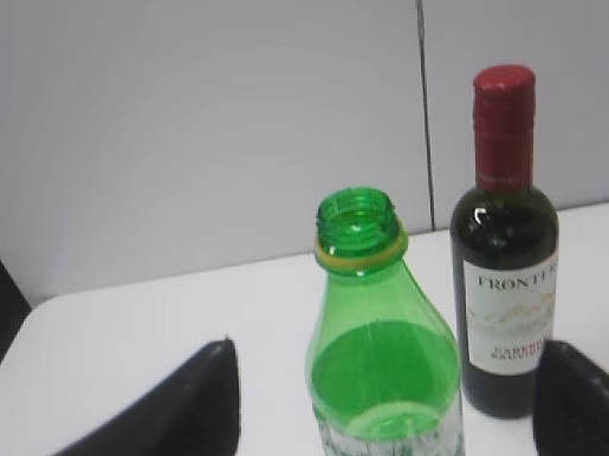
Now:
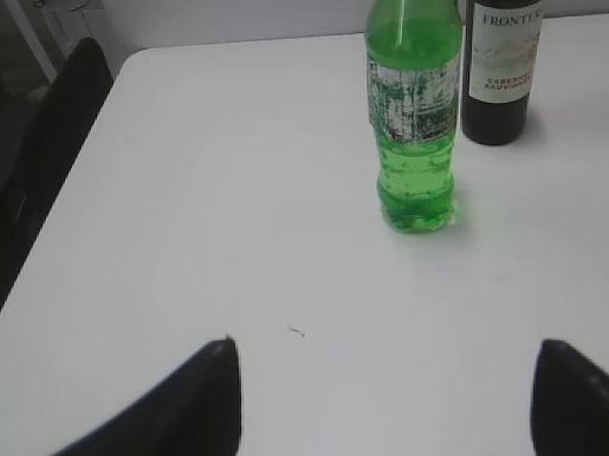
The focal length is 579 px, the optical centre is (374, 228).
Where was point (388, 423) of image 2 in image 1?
out of view
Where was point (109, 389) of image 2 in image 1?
out of view
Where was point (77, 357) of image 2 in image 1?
out of view
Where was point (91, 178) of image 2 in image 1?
out of view
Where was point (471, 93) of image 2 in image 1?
[472, 361]
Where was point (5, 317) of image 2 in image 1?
out of view
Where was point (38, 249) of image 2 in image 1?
out of view
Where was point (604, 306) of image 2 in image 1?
out of view
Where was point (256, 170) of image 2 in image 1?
out of view
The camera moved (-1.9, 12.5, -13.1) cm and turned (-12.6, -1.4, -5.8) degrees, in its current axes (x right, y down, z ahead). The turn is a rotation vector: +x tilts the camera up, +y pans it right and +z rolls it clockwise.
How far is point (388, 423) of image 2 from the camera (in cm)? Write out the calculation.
Same point in image 1: out of view, so can't triangulate
Depth ≈ 36.3 cm
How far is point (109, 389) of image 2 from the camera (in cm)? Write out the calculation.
Same point in image 1: out of view, so can't triangulate
Depth ≈ 38.9 cm
